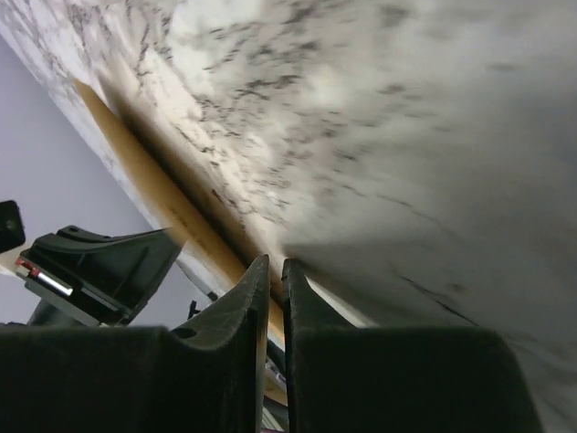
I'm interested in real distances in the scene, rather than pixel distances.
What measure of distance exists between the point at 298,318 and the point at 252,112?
54 millimetres

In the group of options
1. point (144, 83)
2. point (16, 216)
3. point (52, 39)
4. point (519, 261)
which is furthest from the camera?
point (16, 216)

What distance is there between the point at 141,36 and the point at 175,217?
0.334 feet

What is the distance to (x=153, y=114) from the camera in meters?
0.170

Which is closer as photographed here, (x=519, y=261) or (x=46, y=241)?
(x=519, y=261)

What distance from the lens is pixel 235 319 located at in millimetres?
85

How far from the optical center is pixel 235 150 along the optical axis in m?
0.121

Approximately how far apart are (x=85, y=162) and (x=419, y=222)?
2.250ft

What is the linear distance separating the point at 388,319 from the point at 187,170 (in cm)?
12.8

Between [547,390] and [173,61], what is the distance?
0.131 metres

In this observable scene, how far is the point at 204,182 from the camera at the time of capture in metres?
0.178

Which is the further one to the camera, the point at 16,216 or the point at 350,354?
the point at 16,216

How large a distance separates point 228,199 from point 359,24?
119 millimetres

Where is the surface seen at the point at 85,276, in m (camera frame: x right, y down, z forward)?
(-0.171, 0.050, 0.300)

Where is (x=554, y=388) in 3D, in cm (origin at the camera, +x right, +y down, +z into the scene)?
(5.4, 3.5, 7.2)

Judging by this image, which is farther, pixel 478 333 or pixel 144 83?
pixel 144 83

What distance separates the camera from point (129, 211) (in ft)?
2.242

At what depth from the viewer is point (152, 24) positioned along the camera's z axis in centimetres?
10.8

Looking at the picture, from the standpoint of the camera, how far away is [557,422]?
0.094 feet

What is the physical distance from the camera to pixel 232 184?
0.147m

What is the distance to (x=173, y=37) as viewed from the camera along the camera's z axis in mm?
103

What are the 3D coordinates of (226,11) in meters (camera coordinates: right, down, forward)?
(-0.013, -0.044, 0.076)

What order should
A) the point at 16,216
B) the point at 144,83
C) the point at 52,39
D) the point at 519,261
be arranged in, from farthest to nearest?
the point at 16,216, the point at 52,39, the point at 144,83, the point at 519,261
